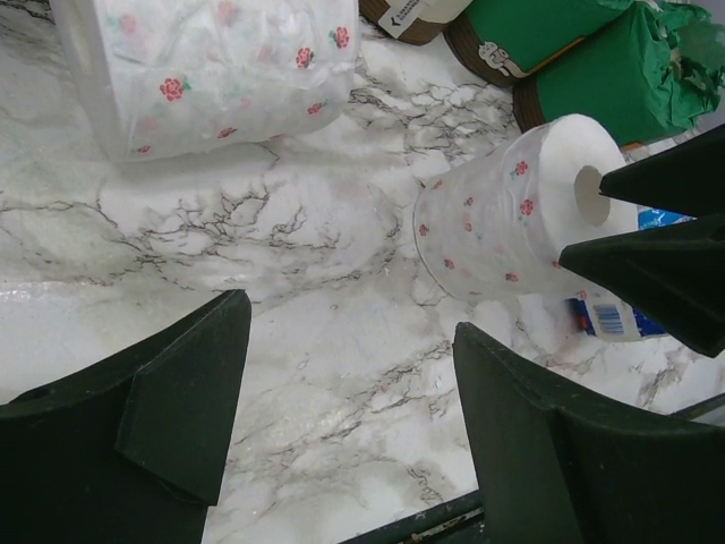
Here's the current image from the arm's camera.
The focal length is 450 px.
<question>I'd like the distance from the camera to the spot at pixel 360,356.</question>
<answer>about 305 millimeters</answer>
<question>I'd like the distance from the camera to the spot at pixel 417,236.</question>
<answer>about 339 millimeters</answer>
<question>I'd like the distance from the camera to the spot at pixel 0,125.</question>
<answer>about 215 millimeters</answer>
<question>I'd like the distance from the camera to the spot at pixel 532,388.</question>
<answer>about 87 millimeters</answer>
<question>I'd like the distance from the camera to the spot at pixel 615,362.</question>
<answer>about 469 millimeters</answer>
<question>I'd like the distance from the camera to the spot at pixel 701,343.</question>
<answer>about 199 millimeters</answer>
